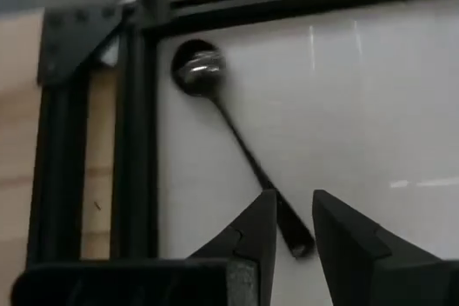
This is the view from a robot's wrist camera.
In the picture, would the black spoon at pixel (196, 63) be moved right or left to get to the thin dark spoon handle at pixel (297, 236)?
right

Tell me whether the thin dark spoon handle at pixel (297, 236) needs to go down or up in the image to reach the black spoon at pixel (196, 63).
up

